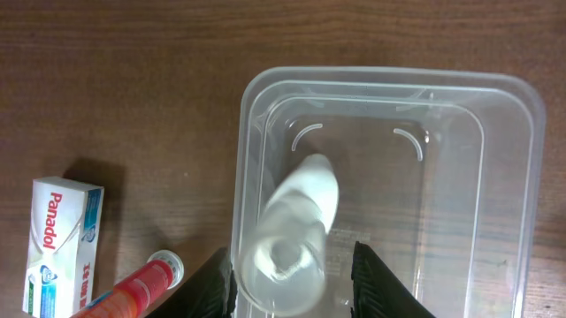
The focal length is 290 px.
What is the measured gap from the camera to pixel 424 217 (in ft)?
0.733

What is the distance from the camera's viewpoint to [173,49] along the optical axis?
0.249 m

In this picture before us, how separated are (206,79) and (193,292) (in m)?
0.210

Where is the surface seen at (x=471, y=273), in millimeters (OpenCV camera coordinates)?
(148, 89, 220)

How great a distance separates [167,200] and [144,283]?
71 millimetres

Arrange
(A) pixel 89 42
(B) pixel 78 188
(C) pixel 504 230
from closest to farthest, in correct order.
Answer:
1. (C) pixel 504 230
2. (B) pixel 78 188
3. (A) pixel 89 42

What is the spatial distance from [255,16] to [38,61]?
8.39 inches

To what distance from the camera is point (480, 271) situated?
8.62 inches

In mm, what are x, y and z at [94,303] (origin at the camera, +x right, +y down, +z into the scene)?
(-118, 92, 180)

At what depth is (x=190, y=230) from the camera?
0.832 feet

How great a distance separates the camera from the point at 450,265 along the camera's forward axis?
0.222 m

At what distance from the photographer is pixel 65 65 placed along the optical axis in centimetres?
26.6

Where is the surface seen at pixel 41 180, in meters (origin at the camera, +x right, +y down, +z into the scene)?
(-0.207, 0.019, 0.245)

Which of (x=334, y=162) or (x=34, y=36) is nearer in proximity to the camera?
(x=334, y=162)

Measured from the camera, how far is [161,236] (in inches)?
10.16

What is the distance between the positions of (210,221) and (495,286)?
23.2 centimetres

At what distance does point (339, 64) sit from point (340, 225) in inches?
5.10

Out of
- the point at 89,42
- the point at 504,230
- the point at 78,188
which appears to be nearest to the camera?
the point at 504,230

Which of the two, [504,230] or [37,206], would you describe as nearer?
[504,230]

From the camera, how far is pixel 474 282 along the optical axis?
220 mm

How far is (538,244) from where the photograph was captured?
21.2 cm

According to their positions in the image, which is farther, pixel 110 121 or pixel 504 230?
pixel 110 121

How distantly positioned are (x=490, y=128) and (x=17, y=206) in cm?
42.8
